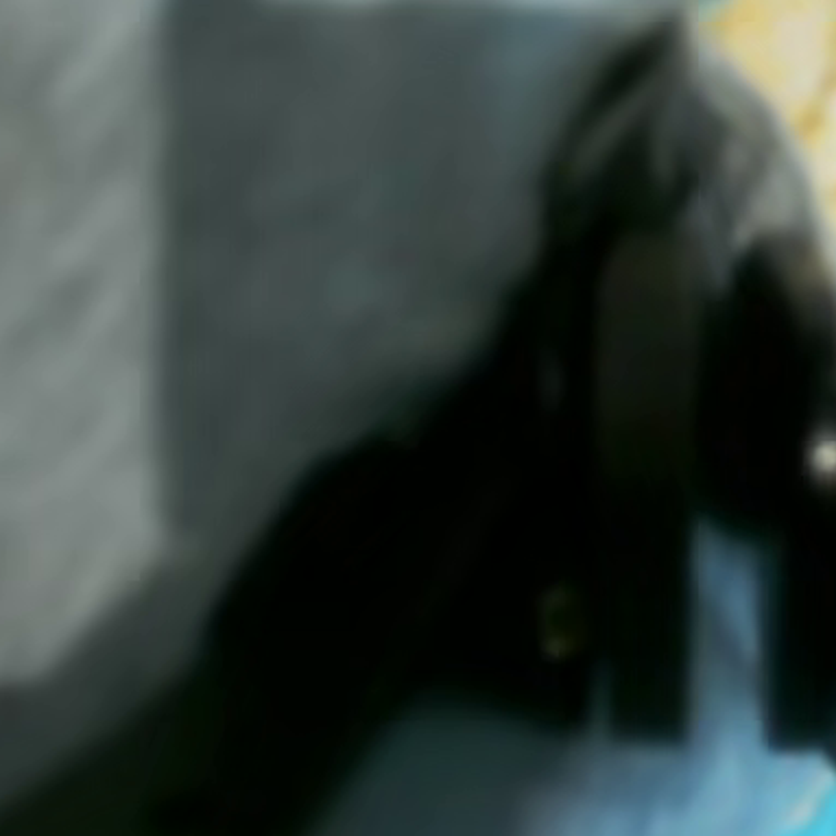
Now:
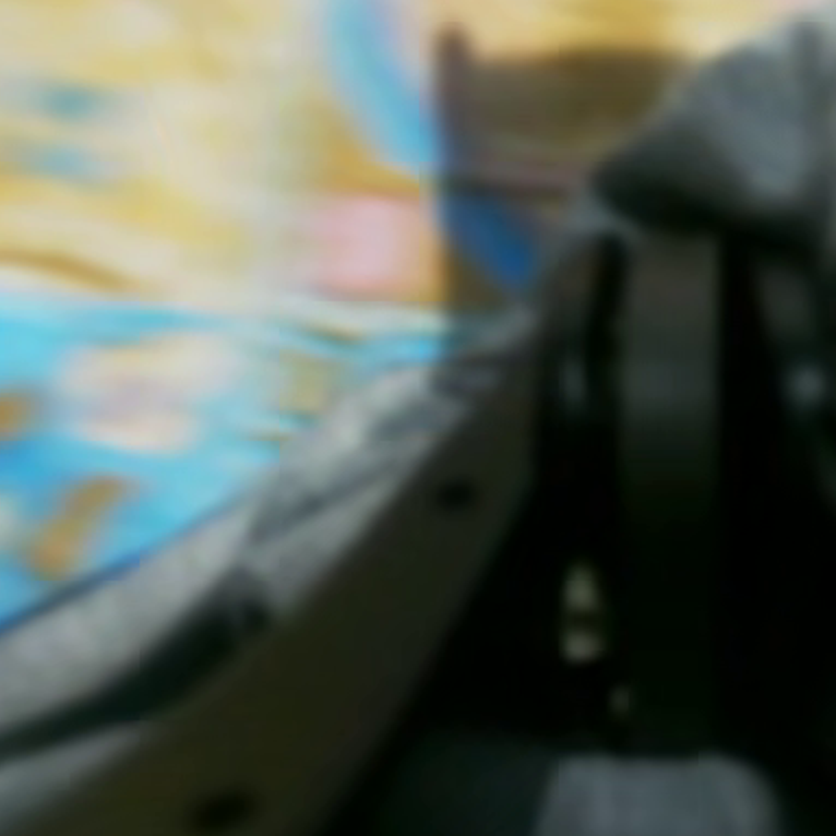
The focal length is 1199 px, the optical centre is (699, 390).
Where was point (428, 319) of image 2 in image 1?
out of view
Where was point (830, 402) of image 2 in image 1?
on the gripper
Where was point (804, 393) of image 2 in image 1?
on the gripper
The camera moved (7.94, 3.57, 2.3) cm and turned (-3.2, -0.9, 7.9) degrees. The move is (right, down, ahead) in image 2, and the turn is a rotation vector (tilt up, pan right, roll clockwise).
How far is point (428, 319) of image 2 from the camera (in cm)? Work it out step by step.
Match in image 1: out of view, so can't triangulate
Depth: about 11.6 cm
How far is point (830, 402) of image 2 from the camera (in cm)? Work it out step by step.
Match in image 1: it moves with the camera, so can't triangulate
Depth: about 9.4 cm
